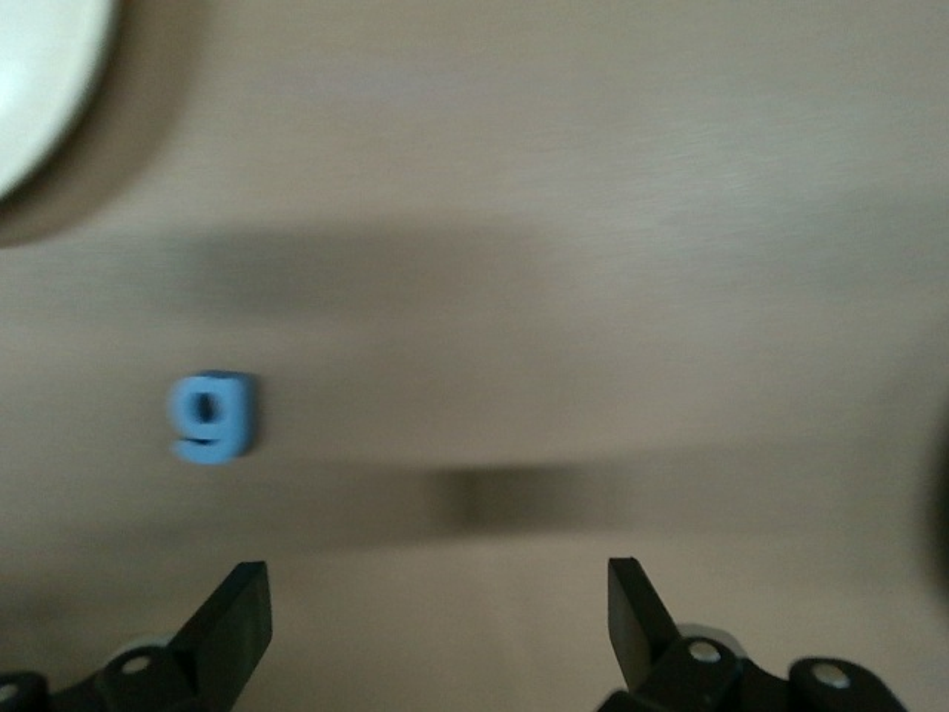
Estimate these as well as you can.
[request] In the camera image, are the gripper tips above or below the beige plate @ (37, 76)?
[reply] The gripper tips appear below the beige plate @ (37, 76) in the camera image.
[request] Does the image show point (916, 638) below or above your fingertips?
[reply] In the image, point (916, 638) is below the fingertips.
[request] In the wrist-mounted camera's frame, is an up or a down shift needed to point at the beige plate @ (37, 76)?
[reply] That's a move up.
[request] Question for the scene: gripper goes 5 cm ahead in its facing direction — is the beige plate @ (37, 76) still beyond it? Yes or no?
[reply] No.
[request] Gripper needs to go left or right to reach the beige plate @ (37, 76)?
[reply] Left, that's it.
